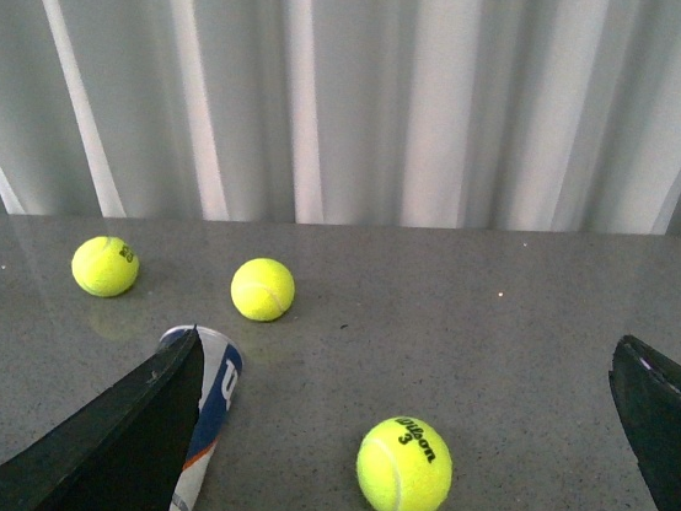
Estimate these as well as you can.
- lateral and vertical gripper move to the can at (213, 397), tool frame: Left 12.7 centimeters / down 24.2 centimeters
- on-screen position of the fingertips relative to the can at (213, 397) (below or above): Above
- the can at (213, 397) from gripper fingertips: 33.9 centimeters
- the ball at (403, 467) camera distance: 32.5 centimeters
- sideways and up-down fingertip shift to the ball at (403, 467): Right 2.1 centimeters / down 22.6 centimeters
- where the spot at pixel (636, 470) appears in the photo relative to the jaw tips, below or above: Below
